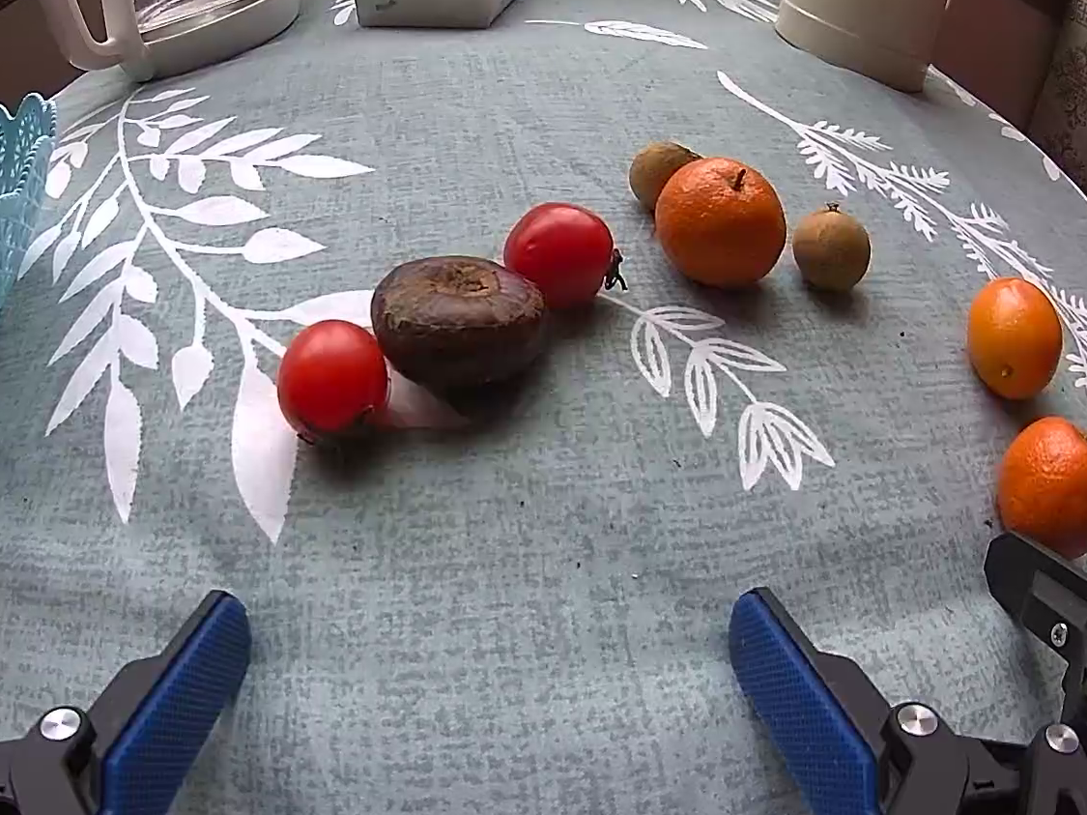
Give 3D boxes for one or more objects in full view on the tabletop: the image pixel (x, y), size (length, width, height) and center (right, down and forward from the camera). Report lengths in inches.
red cherry tomato: [332, 377]; [1.0, 0.9, 0.9]; [-1.8, -0.1, 5.0] in

